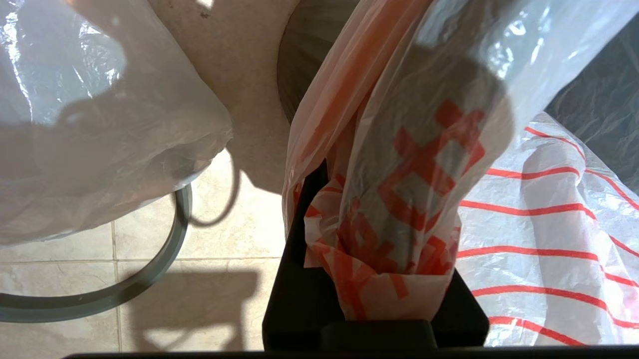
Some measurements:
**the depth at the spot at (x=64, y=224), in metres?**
0.236m.

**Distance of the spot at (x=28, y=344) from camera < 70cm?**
Yep.

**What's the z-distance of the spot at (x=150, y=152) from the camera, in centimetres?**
25.0cm.

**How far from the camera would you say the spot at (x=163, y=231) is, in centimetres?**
35.5cm.

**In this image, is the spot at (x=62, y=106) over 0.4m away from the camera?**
Nope.

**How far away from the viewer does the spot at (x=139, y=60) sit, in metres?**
0.219m.

